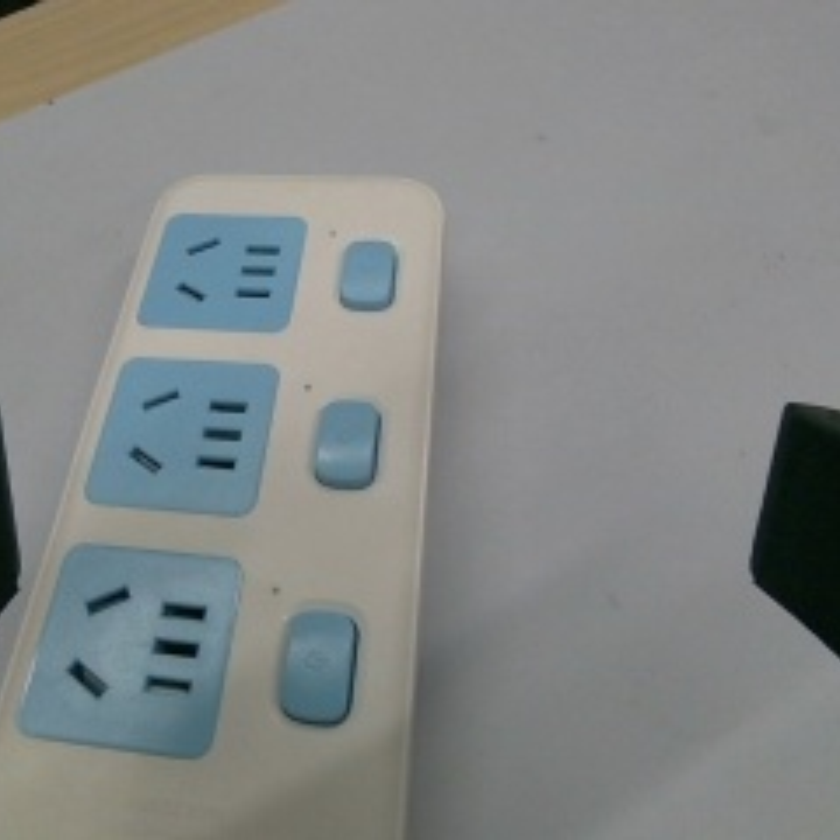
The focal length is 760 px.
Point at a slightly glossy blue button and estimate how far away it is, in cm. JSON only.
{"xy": [316, 687], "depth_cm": 12.3}
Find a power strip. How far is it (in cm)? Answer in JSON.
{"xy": [201, 719], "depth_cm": 12.4}
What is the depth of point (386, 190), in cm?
17.9
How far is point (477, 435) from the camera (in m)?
0.177
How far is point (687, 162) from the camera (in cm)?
21.4
